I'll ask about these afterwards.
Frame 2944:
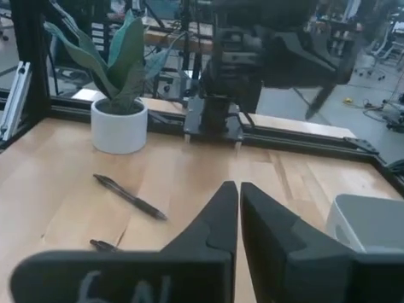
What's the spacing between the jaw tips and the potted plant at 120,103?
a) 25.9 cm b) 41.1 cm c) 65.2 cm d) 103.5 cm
b
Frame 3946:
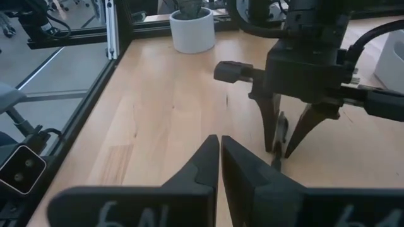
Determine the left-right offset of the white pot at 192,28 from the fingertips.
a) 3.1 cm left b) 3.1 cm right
a
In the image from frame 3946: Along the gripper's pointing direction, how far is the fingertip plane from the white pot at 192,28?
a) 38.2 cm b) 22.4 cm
a
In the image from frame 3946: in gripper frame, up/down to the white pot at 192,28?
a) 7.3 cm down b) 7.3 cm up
b
